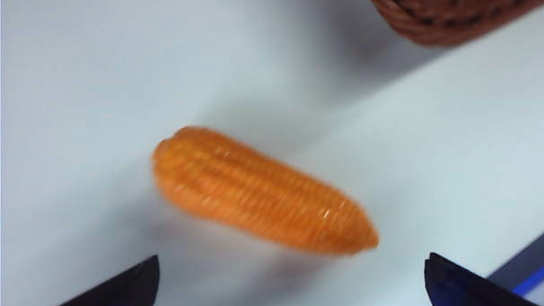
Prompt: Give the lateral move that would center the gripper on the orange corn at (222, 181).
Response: 3.8 centimetres left

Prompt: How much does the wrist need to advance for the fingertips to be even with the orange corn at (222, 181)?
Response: 8.6 centimetres

